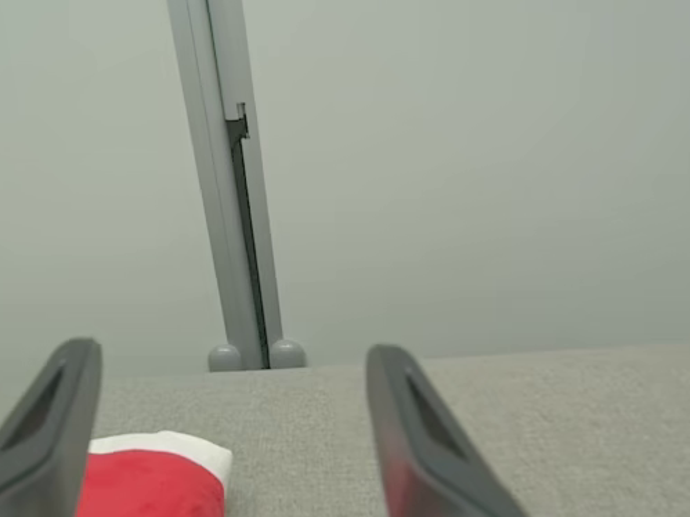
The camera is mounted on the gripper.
Camera-to-spot at (588, 68) range? Reply in plain English. I'd say 63.8 centimeters.
How far are the spot at (123, 465) and the spot at (588, 68) from each other? Reply in plain English. The distance is about 54.0 centimeters.
Could you work out the distance between the spot at (470, 353) and the spot at (72, 264)? Reply in plain English. Straight line: 43.7 centimeters.
Could you estimate how far the spot at (72, 264) is from the camera? Reply in plain English. Its depth is about 69.7 centimeters.
how far away is the spot at (604, 152) from the camera in this shot
Reply in plain English. Around 66.3 centimeters.
Could you check which is nearer to the camera, the spot at (198, 21) or the spot at (470, 353)? Reply in plain English. The spot at (198, 21), it seems.
Need depth of the spot at (123, 465) from the camera. Reply in plain English. Depth: 26.2 centimeters.
What's the camera depth reading for the spot at (318, 380)? Reply in plain English. I'd say 43.5 centimeters.
